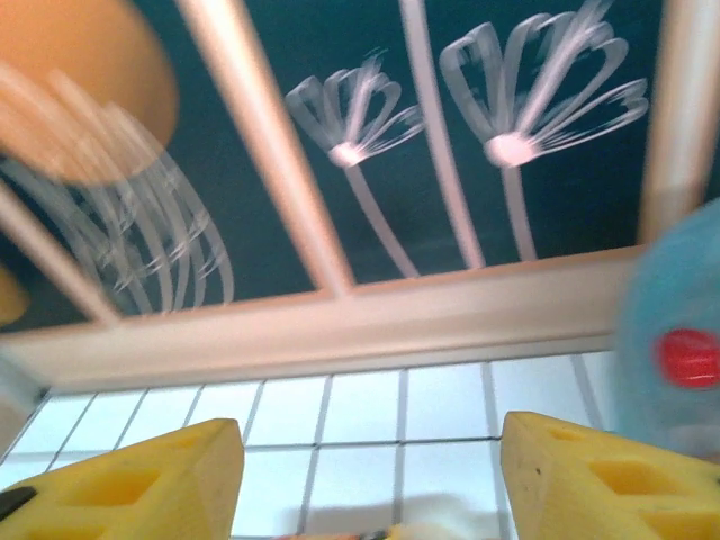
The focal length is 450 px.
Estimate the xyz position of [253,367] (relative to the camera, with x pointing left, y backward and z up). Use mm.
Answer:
(152, -636, -133)

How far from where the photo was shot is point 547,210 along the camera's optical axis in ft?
1.426

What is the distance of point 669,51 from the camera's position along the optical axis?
0.332 metres

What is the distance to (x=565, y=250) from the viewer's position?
1.521 feet

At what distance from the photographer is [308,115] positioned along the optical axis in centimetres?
39.9

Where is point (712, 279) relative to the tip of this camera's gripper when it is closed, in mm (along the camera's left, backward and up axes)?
(-185, -140, 32)

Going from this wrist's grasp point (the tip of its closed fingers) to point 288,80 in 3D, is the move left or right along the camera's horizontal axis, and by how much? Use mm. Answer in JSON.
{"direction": "left", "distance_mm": 63}

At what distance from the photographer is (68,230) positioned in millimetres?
526

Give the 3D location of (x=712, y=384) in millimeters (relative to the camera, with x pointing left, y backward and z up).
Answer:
(-177, -220, -55)

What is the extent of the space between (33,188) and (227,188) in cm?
22.8

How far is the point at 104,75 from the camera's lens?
1.296ft

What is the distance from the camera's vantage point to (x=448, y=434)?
1.567 ft

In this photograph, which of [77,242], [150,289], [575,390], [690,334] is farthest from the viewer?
[150,289]

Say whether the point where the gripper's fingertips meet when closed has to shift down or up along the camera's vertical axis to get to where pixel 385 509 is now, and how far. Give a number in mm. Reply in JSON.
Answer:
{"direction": "down", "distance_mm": 199}

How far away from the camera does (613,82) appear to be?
35.1cm

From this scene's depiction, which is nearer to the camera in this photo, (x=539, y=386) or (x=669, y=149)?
(x=669, y=149)

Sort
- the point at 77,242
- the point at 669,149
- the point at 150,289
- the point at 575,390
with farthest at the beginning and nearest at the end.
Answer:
the point at 150,289
the point at 77,242
the point at 575,390
the point at 669,149

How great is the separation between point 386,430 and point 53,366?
58.6 centimetres

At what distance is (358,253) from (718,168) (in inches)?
13.50

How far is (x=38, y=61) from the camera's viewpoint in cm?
39.3

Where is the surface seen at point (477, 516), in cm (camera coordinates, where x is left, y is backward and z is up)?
(-11.0, -41.0, -22.5)

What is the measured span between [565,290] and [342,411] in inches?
11.63

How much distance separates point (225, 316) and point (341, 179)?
0.893 ft

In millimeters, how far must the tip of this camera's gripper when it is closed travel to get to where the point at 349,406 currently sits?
466

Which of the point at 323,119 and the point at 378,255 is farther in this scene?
the point at 378,255

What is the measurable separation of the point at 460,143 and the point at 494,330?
0.255 metres

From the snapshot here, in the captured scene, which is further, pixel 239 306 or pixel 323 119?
pixel 239 306
